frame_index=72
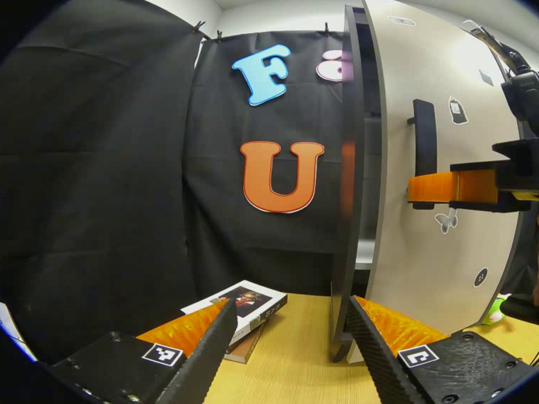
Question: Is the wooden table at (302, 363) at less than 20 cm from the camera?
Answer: No.

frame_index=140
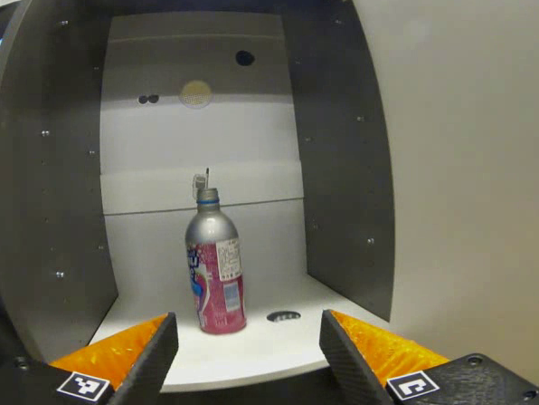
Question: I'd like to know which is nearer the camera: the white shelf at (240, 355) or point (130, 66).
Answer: The white shelf at (240, 355).

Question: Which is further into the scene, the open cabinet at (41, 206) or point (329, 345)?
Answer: The open cabinet at (41, 206).

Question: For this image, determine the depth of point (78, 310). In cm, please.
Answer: Roughly 25.8 cm.

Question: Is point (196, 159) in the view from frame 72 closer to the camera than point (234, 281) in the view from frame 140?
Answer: No.

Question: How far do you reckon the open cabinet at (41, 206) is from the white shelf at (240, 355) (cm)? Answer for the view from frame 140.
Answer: Roughly 26.0 cm.

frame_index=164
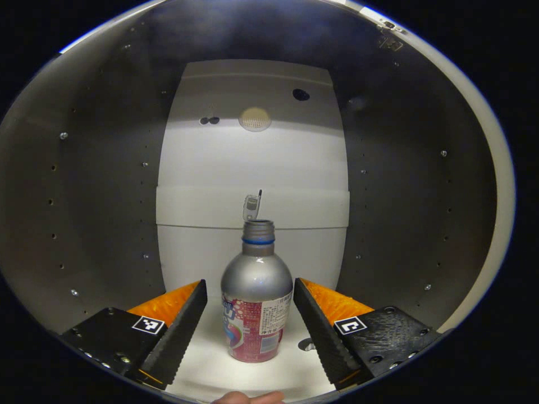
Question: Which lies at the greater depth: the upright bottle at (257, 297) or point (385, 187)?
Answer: Point (385, 187).

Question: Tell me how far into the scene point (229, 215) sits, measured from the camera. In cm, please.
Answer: Roughly 26.3 cm.

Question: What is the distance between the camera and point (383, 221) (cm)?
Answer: Roughly 20.0 cm.

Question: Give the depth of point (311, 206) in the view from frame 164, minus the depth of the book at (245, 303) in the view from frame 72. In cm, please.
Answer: -25.6 cm.

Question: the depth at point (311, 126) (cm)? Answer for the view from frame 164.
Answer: Roughly 29.3 cm.

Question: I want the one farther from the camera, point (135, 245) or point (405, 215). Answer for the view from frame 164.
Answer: Point (135, 245).

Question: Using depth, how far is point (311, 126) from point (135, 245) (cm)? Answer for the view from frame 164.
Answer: Roughly 36.2 cm.

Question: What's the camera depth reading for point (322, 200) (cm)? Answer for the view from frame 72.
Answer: Roughly 78.6 cm.

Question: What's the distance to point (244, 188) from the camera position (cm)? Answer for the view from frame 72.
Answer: Roughly 84.9 cm.

